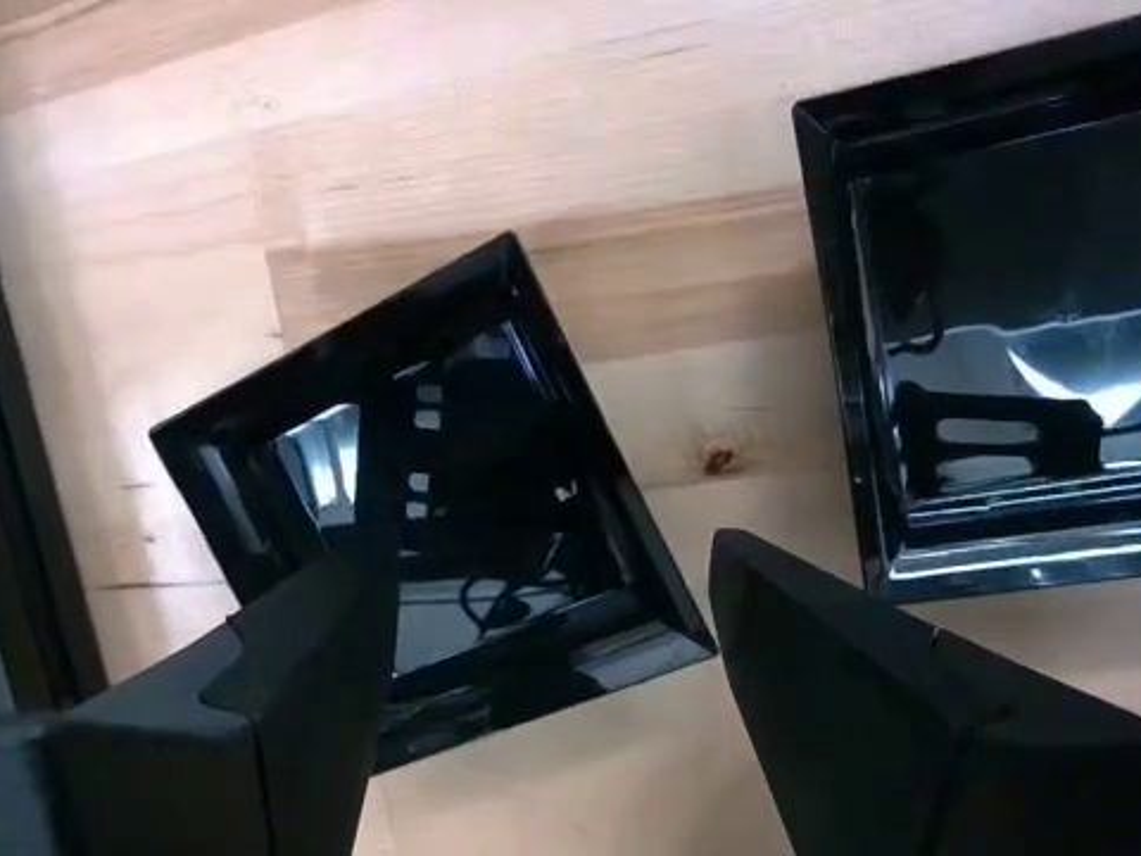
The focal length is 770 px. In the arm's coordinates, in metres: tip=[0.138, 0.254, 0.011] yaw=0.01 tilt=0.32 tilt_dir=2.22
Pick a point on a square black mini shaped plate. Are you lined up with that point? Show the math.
Square black mini shaped plate: pixel (410, 450)
Spot straight below the gripper: (571, 561)
Offset right in the picture ≈ -0.024 m
Offset up in the picture ≈ 0.016 m
Picture right, in the arm's axes = (cos(yaw), sin(yaw)) = (cos(0.01), sin(0.01)) = (1.000, 0.010)
Picture up, in the arm's axes = (-sin(yaw), cos(yaw)) = (-0.010, 1.000)
Move = offset right × picture right + offset up × picture up = -0.024 × (1.000, 0.010) + 0.016 × (-0.010, 1.000) = (-0.024, 0.016) m
Target = tip + move = (0.138, 0.254) + (-0.024, 0.016) = (0.114, 0.270) m
Distance to move = √((-0.024)² + 0.016²) = 0.029 m
Lined up (within 0.02 m)? 0.029 ≥ 0.02, so no
